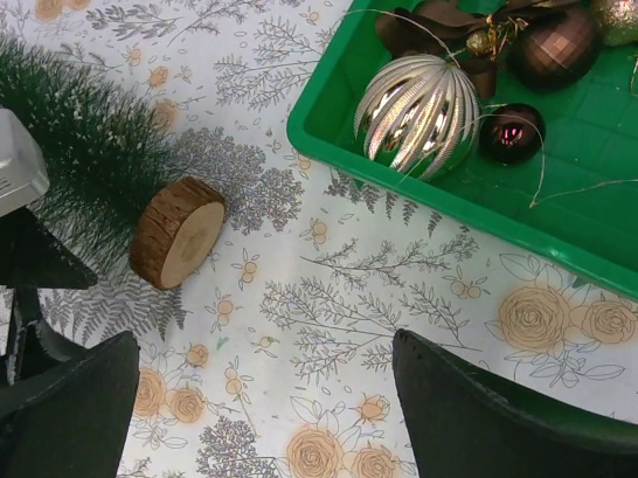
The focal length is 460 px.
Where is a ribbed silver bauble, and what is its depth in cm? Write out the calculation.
Location: (418, 110)
Opposite edges: (365, 90), (475, 139)
Apparent size = √((475 − 365)² + (139 − 90)²) = 120 px
Actual size ≈ 7.1 cm
Depth = focal length × actual size ÷ apparent size = 460 × 7.1 ÷ 120 = 27.2 cm
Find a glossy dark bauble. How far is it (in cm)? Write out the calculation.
Location: (510, 139)
Opposite edges: (512, 104), (512, 164)
Apparent size = 164 − 104 = 60 px
Actual size ≈ 3.6 cm
Depth = focal length × actual size ÷ apparent size = 460 × 3.6 ÷ 60 = 27.6 cm
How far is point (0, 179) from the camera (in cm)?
19.9
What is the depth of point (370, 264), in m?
0.326
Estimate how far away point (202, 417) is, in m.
0.353
